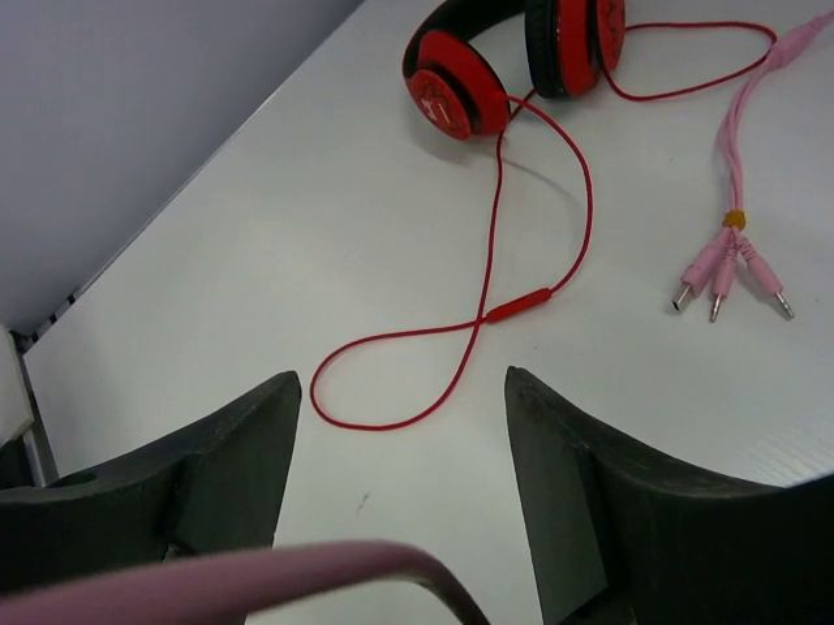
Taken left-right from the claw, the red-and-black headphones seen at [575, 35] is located 0.105 m right.
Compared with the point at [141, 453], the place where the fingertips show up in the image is higher.
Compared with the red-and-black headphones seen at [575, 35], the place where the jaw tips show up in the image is lower.
